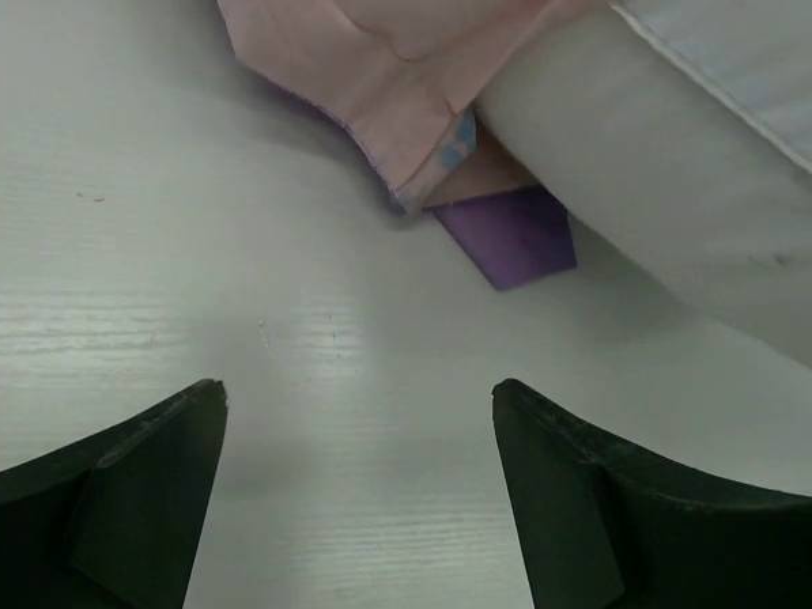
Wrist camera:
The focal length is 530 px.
Judging by eye, the pillow @ (663,177) is 6.9 inches from the camera.
The TCP must translate sideways to align with the pillow @ (663,177), by 4.0 inches to the right.
The forward offset of the pink hem @ (404,123) from the gripper's fingertips along the approach axis is 4.5 inches.
